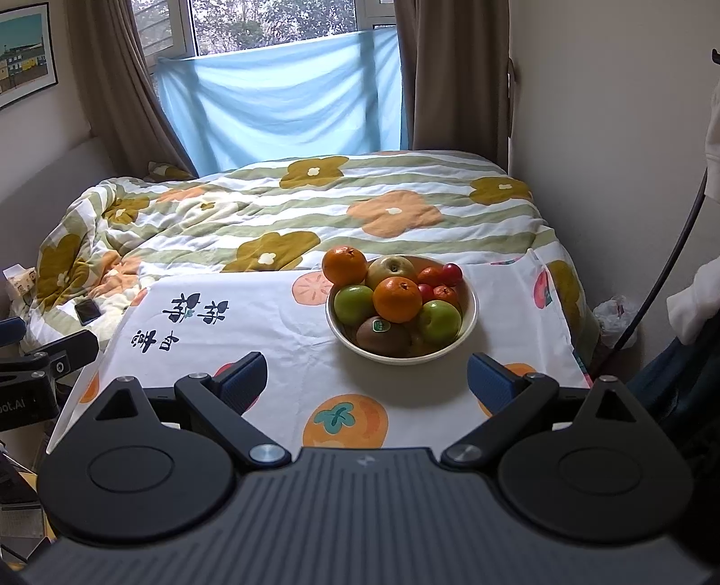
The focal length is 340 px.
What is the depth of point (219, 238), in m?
1.035
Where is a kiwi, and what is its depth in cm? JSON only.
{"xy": [383, 335], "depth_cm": 38.6}
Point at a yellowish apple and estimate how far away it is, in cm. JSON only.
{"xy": [392, 270], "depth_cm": 44.3}
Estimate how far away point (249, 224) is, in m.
1.086
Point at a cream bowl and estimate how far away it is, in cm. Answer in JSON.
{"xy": [468, 326], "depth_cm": 39.8}
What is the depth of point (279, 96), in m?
1.497
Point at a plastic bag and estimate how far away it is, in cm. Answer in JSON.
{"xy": [614, 315], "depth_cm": 73.3}
